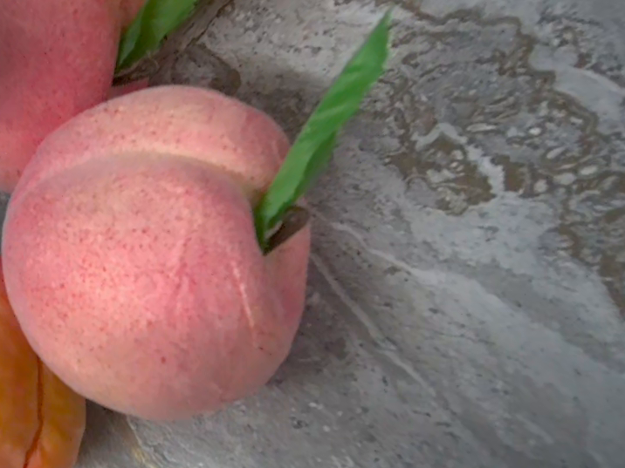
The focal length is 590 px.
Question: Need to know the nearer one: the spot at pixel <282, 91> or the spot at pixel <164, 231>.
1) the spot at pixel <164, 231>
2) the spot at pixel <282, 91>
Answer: 1

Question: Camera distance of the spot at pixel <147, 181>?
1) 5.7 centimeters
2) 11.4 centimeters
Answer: 2

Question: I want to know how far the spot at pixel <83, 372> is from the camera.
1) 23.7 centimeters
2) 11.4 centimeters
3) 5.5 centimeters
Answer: 2

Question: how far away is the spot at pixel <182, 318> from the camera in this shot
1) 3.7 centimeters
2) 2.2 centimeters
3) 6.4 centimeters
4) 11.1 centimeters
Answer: 4

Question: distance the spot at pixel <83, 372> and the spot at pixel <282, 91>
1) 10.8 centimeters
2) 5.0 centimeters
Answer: 1

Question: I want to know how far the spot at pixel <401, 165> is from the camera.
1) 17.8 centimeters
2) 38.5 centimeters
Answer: 1

